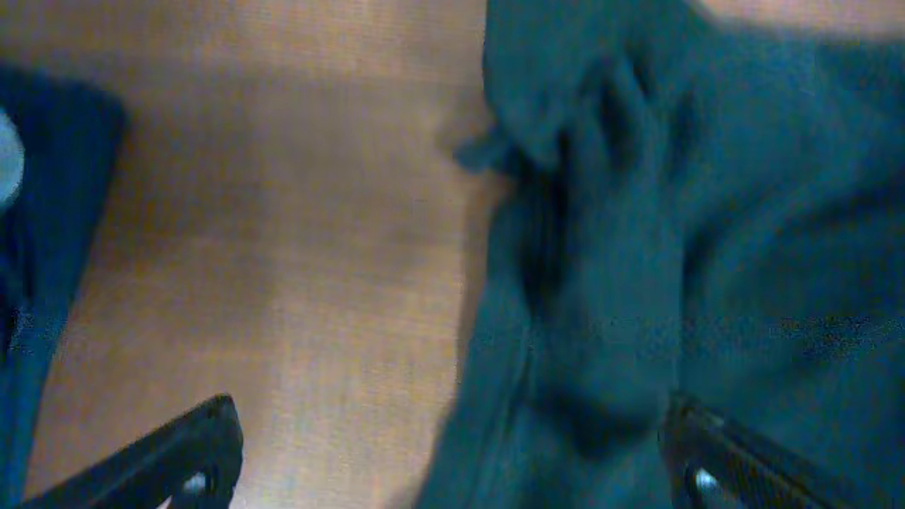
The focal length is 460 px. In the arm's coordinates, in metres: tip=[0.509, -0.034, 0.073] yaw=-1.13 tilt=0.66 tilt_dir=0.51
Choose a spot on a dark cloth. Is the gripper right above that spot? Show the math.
Dark cloth: at (696, 253)
Where the gripper would land: (462, 387)
Error right in the image ≈ 0.088 m
Error up in the image ≈ 0.050 m
Image right, in the arm's axes = (cos(yaw), sin(yaw)) = (cos(-1.13), sin(-1.13)) = (0.427, -0.904)
Image up, in the arm's axes = (-sin(yaw), cos(yaw)) = (0.904, 0.427)
Move = error right × image right + error up × image up = 0.088 × (0.427, -0.904) + 0.050 × (0.904, 0.427) = (0.083, -0.058) m
New position = tip + move = (0.509, -0.034) + (0.083, -0.058) = (0.592, -0.092) m
Length of the move = √(0.083² + (-0.058)²) = 0.101 m
Lined up (within 0.02 m)? 0.101 ≥ 0.02, so no
